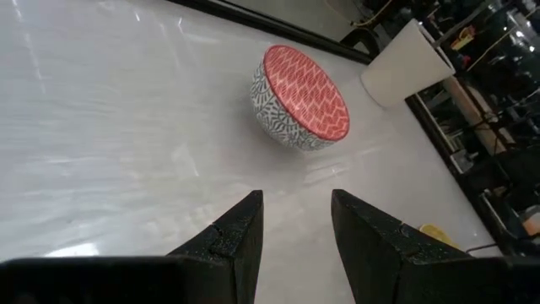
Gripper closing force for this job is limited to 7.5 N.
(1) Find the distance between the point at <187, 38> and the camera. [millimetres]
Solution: 294
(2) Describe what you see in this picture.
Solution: Two dark gripper fingers point toward a pale, shiny surface holding a bowl with a red zigzag pattern inside, with a white container and assorted clutter beyond it.
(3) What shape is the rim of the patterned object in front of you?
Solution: Round
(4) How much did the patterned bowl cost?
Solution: I can't tell the bowl's price from this photo.
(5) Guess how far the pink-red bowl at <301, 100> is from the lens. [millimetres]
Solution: 343
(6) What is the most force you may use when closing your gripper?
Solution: I may use at most 7.5 N of closing force.
